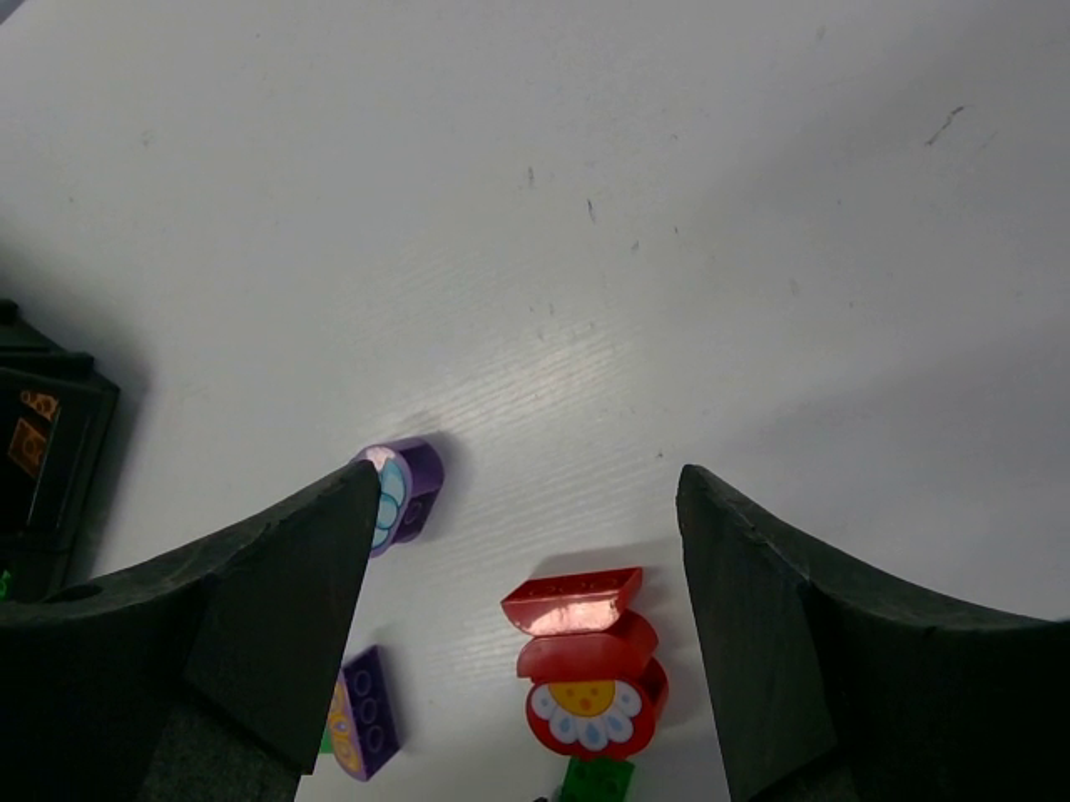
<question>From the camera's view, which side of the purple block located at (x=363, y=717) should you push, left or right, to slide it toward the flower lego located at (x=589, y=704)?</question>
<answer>left</answer>
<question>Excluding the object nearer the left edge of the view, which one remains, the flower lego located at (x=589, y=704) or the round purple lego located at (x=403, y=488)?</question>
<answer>the flower lego</answer>
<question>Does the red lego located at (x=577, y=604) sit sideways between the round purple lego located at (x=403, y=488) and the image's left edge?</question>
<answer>no</answer>
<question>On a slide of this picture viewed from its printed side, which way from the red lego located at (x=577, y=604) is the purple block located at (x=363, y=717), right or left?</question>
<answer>left</answer>
